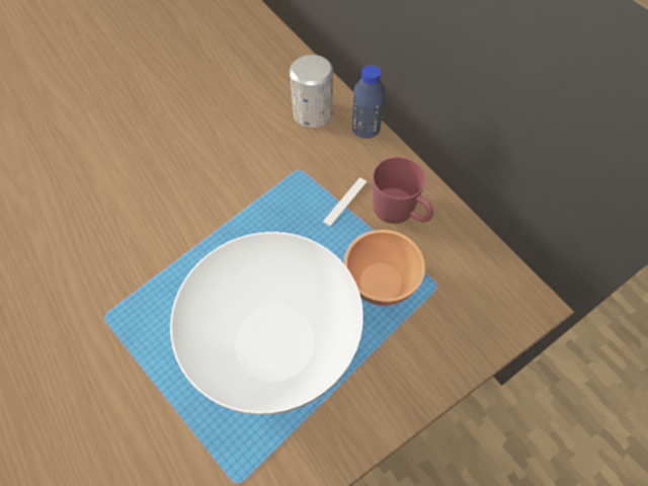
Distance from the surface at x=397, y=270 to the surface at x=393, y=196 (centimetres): 14
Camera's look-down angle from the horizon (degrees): 60
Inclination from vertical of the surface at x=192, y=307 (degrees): 23
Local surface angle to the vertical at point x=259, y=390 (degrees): 46
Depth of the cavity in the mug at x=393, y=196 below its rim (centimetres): 7
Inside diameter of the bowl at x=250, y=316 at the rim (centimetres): 24
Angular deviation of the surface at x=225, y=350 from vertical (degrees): 49
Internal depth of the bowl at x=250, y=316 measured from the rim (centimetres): 11
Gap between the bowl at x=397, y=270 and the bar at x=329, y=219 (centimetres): 8
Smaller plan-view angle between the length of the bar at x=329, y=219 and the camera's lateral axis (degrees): 55
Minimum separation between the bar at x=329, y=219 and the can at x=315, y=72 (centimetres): 14
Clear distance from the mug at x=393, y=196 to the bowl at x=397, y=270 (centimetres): 5
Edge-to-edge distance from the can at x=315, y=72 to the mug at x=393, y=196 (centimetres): 17
